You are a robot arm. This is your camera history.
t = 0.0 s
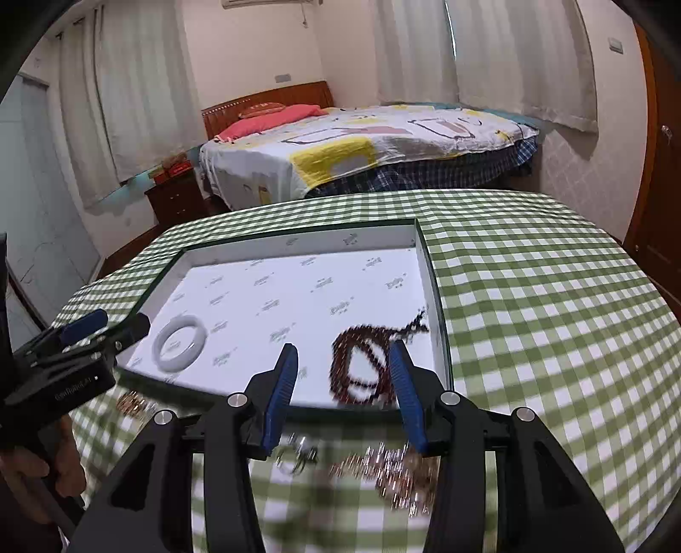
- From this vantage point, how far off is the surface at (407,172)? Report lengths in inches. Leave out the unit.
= 26.3
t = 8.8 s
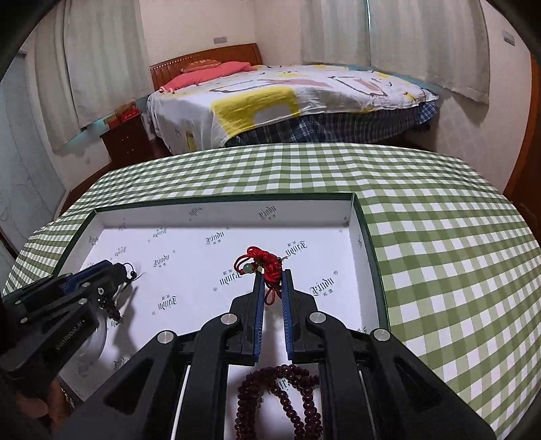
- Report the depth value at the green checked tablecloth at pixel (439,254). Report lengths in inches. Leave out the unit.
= 5.9
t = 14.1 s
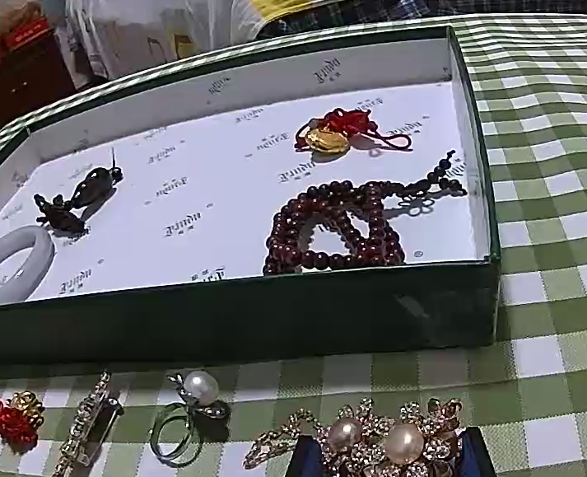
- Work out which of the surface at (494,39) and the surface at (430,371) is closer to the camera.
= surface at (430,371)
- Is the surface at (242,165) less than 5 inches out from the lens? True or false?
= false
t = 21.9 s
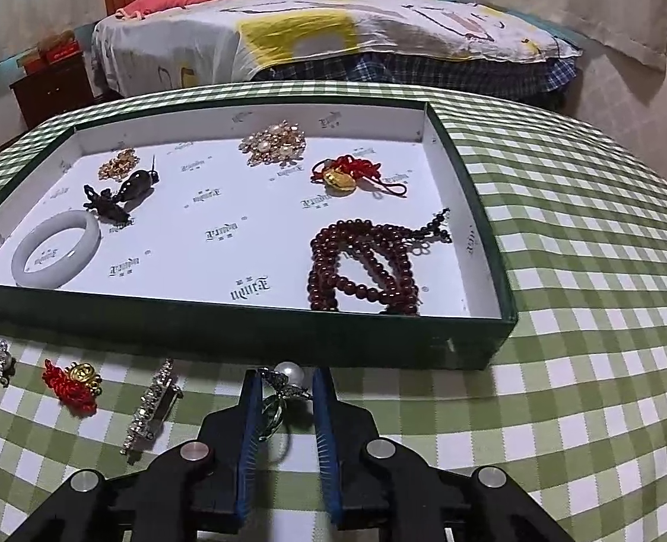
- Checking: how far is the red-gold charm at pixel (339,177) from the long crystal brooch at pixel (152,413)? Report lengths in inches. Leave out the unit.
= 6.7
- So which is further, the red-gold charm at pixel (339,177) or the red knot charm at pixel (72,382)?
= red-gold charm
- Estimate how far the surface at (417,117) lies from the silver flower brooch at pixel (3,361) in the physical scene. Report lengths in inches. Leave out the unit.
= 12.7
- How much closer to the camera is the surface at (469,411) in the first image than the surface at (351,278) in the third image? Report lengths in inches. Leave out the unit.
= 2.4
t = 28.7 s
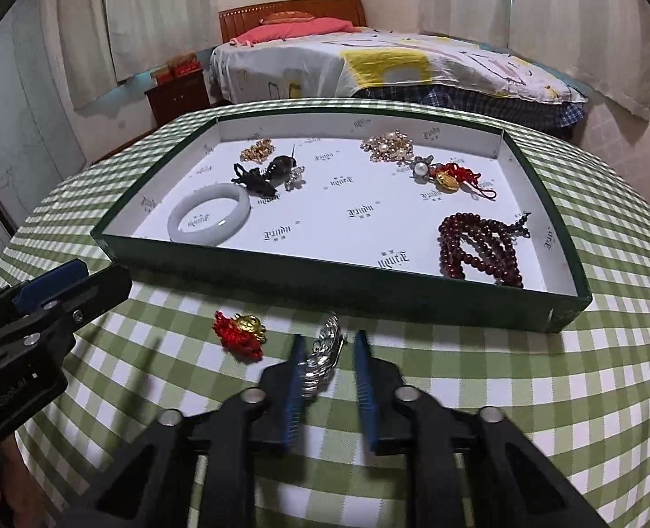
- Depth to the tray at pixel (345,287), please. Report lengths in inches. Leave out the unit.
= 5.0
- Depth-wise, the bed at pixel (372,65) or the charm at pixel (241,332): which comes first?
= charm
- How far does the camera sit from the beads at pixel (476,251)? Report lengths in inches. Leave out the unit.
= 6.2
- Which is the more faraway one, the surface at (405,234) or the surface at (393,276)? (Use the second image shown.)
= surface at (405,234)
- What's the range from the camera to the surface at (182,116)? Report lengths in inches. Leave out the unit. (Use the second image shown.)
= 22.5
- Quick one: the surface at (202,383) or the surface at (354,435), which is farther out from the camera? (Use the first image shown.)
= surface at (202,383)
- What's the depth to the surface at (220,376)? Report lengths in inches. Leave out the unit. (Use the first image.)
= 7.8
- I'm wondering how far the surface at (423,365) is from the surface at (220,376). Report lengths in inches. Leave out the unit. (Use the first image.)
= 6.6
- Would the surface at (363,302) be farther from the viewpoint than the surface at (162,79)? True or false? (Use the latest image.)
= false
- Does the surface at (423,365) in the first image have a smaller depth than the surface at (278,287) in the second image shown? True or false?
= false
